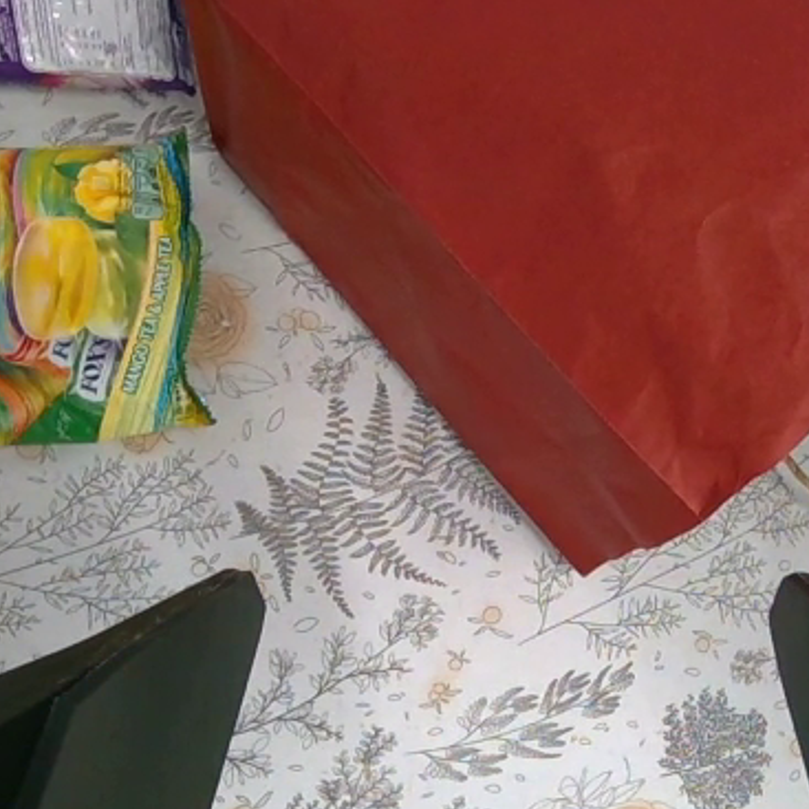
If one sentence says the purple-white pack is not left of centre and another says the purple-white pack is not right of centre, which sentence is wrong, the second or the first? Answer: The first
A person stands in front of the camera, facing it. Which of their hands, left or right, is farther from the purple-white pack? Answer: Left
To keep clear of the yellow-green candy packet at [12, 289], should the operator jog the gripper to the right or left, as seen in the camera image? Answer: Right
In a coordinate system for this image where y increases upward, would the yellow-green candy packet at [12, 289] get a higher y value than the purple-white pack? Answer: No
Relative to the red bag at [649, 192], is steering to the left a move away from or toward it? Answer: Away from
